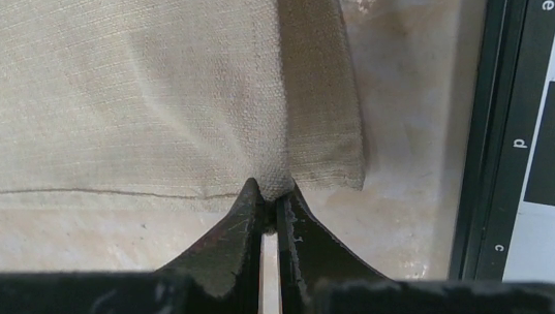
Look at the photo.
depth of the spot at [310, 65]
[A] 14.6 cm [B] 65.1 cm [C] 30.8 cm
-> [A] 14.6 cm
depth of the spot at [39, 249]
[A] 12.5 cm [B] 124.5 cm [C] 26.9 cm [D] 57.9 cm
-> [C] 26.9 cm
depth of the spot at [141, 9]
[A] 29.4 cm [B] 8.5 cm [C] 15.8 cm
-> [C] 15.8 cm
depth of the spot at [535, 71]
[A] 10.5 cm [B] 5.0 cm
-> [A] 10.5 cm
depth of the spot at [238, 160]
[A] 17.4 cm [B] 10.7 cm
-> [A] 17.4 cm
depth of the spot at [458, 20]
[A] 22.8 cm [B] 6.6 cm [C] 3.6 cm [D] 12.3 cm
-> [D] 12.3 cm
